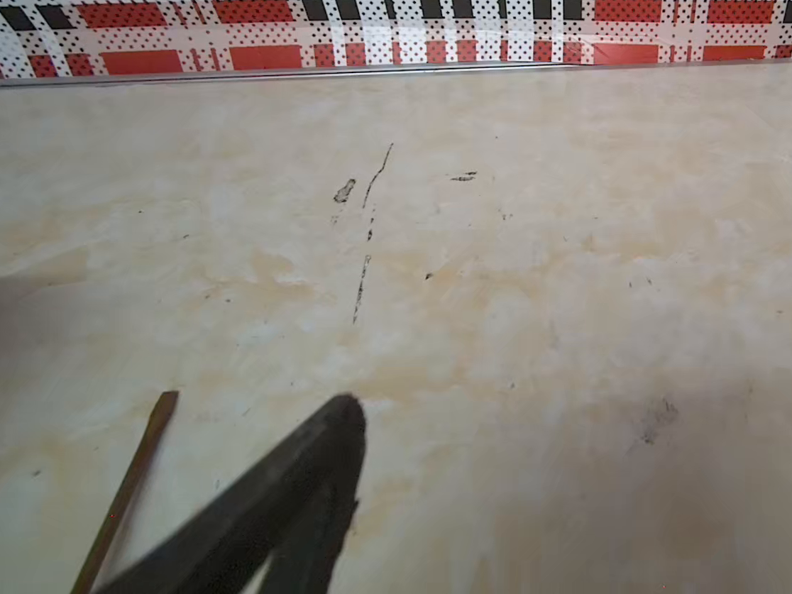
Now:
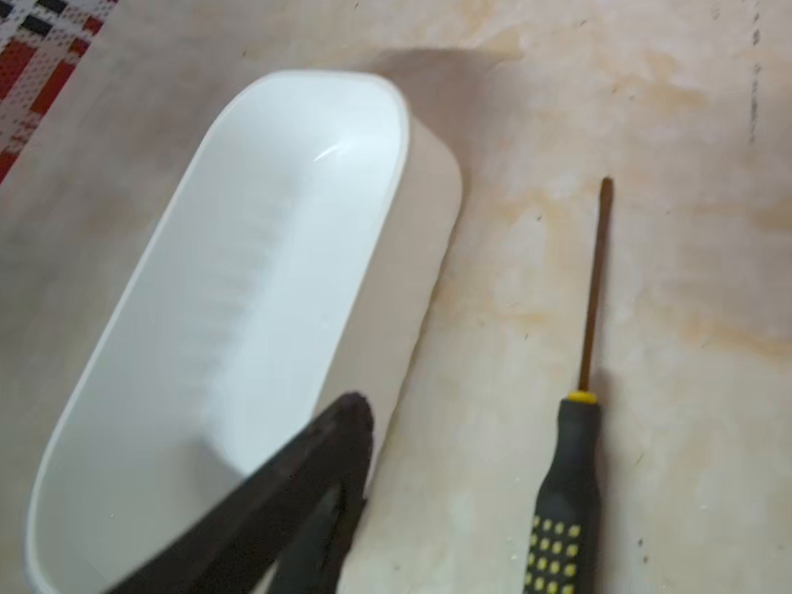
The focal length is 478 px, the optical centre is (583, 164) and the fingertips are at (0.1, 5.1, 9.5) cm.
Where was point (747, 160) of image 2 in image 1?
[347, 339]
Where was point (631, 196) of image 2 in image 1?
[200, 405]
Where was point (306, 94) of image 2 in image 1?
out of view
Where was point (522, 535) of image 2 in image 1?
out of view
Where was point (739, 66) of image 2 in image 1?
[350, 259]
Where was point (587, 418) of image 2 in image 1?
out of view
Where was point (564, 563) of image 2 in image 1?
out of view
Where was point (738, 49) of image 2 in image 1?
[351, 245]
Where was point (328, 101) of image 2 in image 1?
out of view
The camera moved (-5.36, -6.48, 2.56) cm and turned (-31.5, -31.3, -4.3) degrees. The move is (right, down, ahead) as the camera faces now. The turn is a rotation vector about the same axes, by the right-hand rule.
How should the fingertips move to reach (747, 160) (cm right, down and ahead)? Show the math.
Match in image 1: (347, 339)
Lens distortion: small
With the camera's turn undone = (347, 339) rotated by (31.5, 31.3, 4.3) degrees = (632, 51)
Parallax in x = 632 − 747 = -115 px
Pixels from centre = 632 − 583 = 49 px
Depth = (focal length × move right − pixels from centre × move ahead) ÷ parallax = (478 × (-5.36) − 49 × 2.56) ÷ (-115) = (-2562.08 − 125.44) ÷ (-115) = -2687.52 ÷ (-115) = 23.4 cm
Right of the camera = (x − centre x) × depth ÷ focal length = (747 − 583) × 23.4 ÷ 478 = 8.0 cm
Down from the camera = (y − centre y) × depth ÷ focal length = (160 − 164) × 23.4 ÷ 478 = -0.2 cm
Offset = (right, down, depth) − fingertips = (8.0, -0.2, 23.4) − (0.1, 5.1, 9.5) = (7.9, -5.3, 13.9) cm
Would the fingertips close on that exact spot? no
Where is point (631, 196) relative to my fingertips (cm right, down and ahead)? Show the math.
Match in image 1: (200, 405)
Lens distortion: small, but non-square pixels can throw off triangulation
Depth by eye ≈ 24.6 cm
Right of the camera = (x − centre x) × depth ÷ focal length = (631 − 583) × 24.6 ÷ 478 = 2.5 cm
Down from the camera = (y − centre y) × depth ÷ focal length = (196 − 164) × 24.6 ÷ 478 = 1.6 cm
Offset = (right, down, depth) − fingertips = (2.5, 1.6, 24.6) − (0.1, 5.1, 9.5) = (2.4, -3.5, 15.1) cm
Would the fingertips close on that exact spot? no
